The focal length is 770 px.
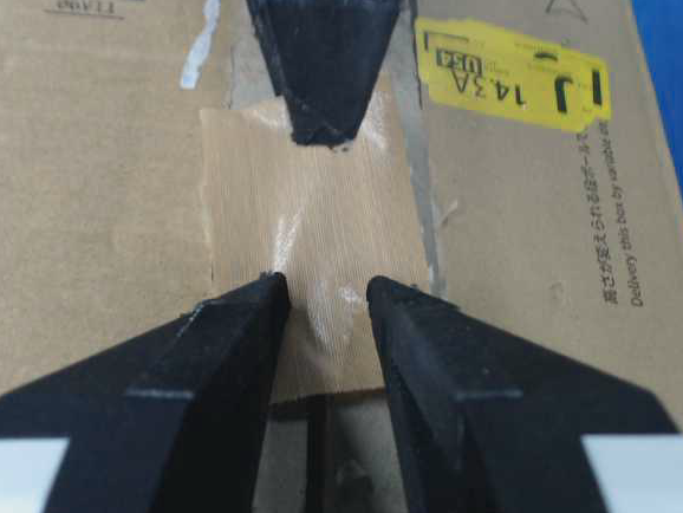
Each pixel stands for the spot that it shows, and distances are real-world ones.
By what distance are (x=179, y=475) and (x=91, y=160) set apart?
0.377 ft

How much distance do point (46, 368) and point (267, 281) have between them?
50 millimetres

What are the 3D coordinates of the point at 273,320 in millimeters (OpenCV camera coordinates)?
(-13, 12, 147)

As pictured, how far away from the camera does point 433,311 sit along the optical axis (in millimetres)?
135

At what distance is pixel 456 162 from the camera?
0.662ft

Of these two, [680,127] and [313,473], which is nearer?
[313,473]

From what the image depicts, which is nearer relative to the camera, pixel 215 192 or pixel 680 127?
pixel 215 192

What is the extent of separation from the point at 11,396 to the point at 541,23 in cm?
19.4

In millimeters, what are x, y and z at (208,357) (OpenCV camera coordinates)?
(-19, 15, 111)

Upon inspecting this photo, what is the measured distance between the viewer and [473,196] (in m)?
0.198

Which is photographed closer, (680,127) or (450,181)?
(450,181)

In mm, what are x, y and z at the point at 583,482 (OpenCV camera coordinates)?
(25, 24, 80)

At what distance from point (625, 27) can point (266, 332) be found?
6.75 inches

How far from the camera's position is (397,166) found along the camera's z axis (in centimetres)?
19.2

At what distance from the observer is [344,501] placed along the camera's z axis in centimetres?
15.8

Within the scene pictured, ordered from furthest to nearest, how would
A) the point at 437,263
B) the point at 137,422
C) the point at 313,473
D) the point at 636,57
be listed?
1. the point at 636,57
2. the point at 437,263
3. the point at 313,473
4. the point at 137,422

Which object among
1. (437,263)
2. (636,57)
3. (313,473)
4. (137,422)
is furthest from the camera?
(636,57)

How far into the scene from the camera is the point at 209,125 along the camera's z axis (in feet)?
0.628

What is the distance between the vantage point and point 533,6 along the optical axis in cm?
23.8

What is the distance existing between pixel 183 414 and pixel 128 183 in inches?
4.11

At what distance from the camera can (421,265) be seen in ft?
0.595

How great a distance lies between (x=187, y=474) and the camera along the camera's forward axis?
9.2cm
